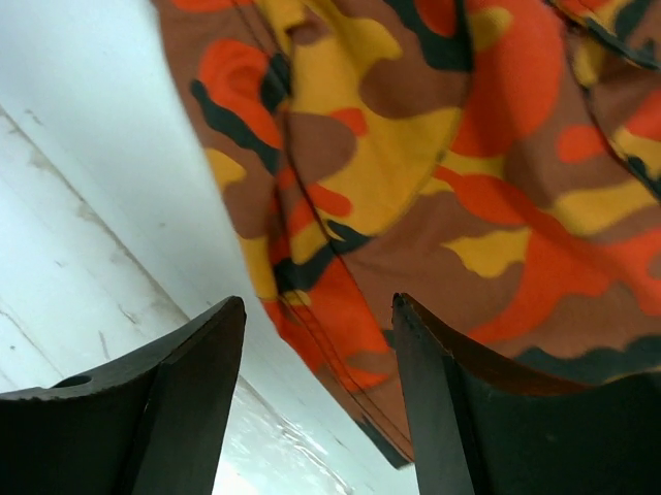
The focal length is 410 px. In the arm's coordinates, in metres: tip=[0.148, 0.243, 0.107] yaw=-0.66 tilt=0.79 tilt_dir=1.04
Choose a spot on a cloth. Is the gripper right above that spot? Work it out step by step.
Cloth: pixel (455, 154)
Spot straight below the gripper: (339, 276)
Error right in the picture ≈ 0.057 m
Error up in the picture ≈ 0.059 m
Picture right, in the arm's axes = (cos(yaw), sin(yaw)) = (cos(-0.66), sin(-0.66)) = (0.790, -0.613)
Picture up, in the arm's axes = (-sin(yaw), cos(yaw)) = (0.613, 0.790)
Move = error right × picture right + error up × picture up = 0.057 × (0.790, -0.613) + 0.059 × (0.613, 0.790) = (0.081, 0.012) m
Goal = tip + move = (0.148, 0.243) + (0.081, 0.012) = (0.229, 0.255) m
Distance to move = √(0.081² + 0.012²) = 0.082 m
Lined up (within 0.02 m)? 0.082 ≥ 0.02, so no
